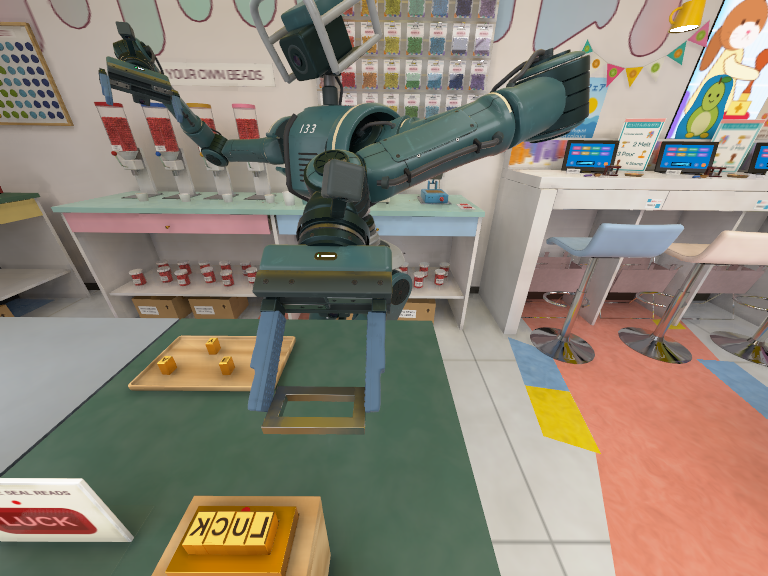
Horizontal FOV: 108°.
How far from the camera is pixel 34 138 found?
1951 millimetres

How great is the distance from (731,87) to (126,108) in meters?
3.949

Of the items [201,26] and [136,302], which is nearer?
[201,26]

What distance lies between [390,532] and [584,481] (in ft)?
4.224

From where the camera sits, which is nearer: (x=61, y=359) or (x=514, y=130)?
(x=514, y=130)

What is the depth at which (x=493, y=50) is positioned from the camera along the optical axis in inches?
68.04

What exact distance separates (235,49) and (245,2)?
0.792 feet

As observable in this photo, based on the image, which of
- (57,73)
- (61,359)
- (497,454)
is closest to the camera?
(61,359)

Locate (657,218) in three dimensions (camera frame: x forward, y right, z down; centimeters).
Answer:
(207.5, 204.2, -51.9)

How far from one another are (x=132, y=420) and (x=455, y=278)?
2008mm

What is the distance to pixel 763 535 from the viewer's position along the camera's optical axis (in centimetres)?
98.0

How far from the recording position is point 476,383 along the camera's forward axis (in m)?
1.584

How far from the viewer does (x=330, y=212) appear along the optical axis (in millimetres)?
234

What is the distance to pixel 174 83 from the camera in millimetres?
1800

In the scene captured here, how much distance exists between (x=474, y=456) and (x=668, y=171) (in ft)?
6.670

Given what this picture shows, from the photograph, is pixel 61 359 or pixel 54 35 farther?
pixel 54 35

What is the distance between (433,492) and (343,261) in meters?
0.285

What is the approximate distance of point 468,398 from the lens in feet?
4.890

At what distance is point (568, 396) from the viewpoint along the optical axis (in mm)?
1509

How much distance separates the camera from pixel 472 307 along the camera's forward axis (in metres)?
2.313

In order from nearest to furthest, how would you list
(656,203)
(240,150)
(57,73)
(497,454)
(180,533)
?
(180,533) < (240,150) < (497,454) < (656,203) < (57,73)

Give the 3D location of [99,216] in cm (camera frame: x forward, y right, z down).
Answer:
(163.9, -167.8, -42.2)

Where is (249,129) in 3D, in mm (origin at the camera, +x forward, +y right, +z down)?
(1692, -819, -965)
